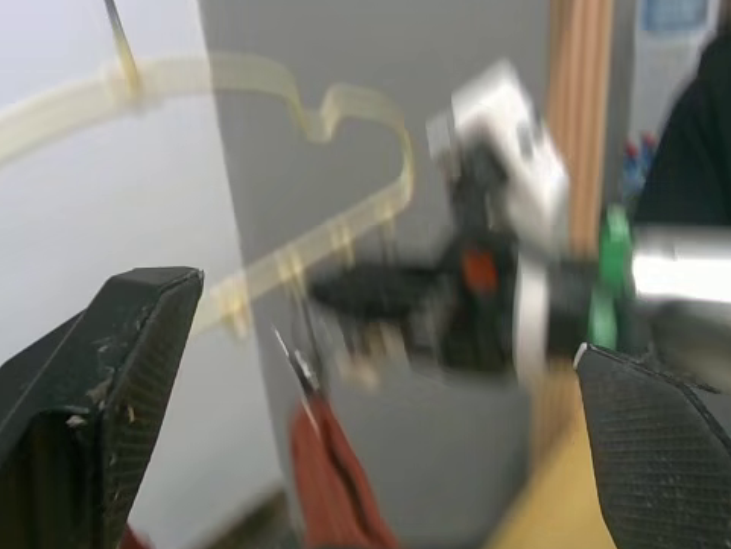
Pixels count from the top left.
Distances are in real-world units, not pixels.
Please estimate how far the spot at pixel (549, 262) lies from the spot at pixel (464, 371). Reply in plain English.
About 6.1 centimetres.
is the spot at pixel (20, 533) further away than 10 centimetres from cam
No.
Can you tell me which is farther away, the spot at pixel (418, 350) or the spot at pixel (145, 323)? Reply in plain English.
Probably the spot at pixel (418, 350).
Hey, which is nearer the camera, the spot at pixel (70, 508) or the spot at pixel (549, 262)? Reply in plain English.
That's the spot at pixel (70, 508).
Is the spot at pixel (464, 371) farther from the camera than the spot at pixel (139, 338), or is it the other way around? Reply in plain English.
Looks like the spot at pixel (464, 371).
